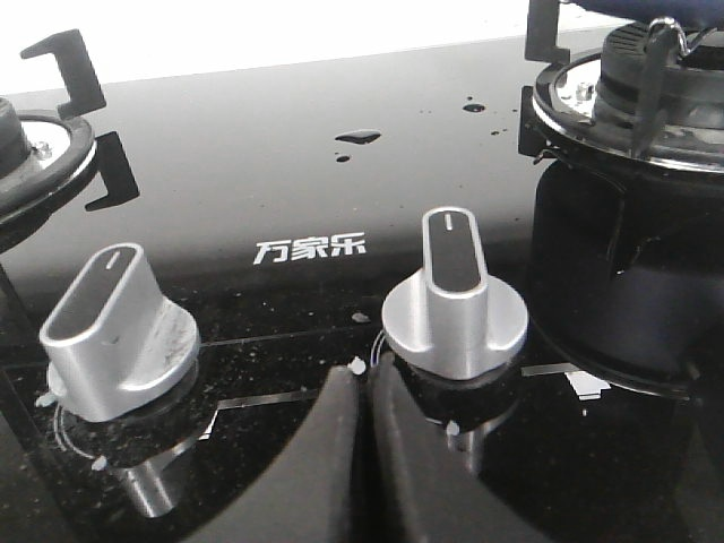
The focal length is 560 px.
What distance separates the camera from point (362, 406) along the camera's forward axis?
0.097 metres

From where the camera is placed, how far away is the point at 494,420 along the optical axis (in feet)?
0.502

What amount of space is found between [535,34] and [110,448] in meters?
0.338

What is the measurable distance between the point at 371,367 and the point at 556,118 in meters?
0.186

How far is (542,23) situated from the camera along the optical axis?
35.9 centimetres

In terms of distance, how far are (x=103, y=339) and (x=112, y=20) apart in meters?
0.485

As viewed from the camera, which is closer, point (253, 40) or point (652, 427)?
point (652, 427)

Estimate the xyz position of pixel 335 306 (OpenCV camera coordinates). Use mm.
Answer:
(-10, 20, 197)

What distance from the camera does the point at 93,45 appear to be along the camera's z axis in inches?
21.38

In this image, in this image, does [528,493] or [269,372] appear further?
[269,372]

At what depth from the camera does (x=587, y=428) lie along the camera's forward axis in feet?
0.488

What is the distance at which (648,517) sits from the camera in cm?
12.8

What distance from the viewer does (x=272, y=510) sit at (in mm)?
65

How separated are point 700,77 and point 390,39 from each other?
1.181ft

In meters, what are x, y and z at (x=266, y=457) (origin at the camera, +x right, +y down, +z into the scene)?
(-0.026, 0.056, 0.151)

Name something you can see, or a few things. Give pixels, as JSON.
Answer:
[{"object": "hob", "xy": [294, 170]}]

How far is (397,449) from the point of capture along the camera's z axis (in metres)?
0.081
